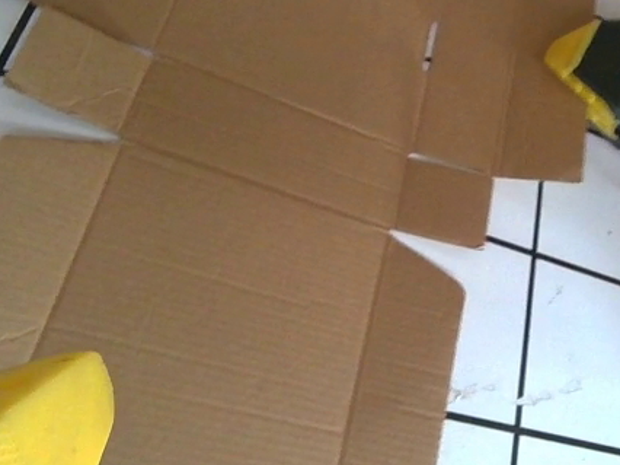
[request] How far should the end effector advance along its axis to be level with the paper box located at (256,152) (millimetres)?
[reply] Around 202 millimetres forward.
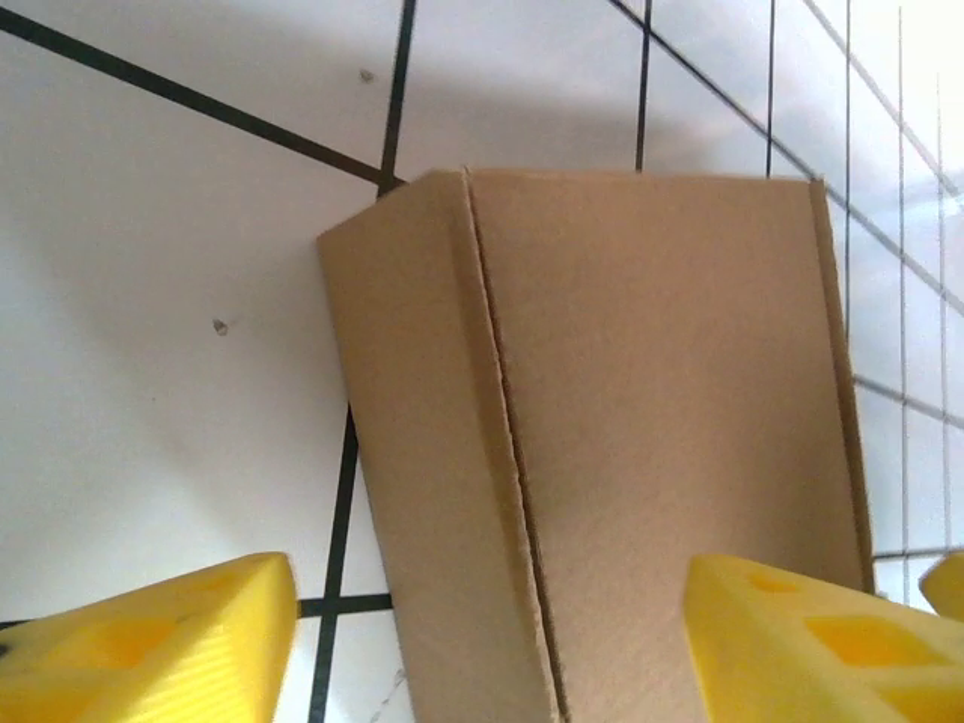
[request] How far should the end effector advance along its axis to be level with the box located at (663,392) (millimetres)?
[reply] Around 46 millimetres forward.
